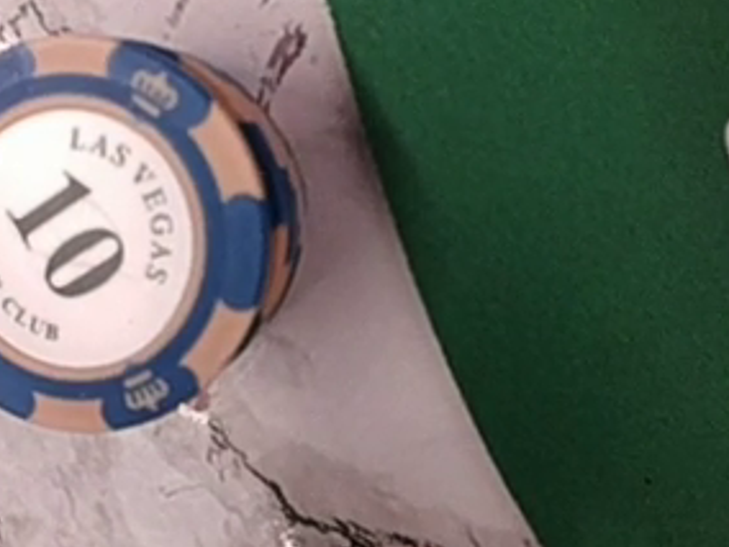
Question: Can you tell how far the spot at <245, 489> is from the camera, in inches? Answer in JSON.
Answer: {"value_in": 4.7}

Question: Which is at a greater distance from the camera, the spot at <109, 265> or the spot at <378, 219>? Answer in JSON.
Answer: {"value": "spot at <378, 219>"}

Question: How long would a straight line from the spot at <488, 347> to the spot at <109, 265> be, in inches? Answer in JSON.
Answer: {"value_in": 2.0}

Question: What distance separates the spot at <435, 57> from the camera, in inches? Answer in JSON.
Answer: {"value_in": 4.1}

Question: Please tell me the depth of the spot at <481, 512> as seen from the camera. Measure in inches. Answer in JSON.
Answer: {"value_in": 4.6}

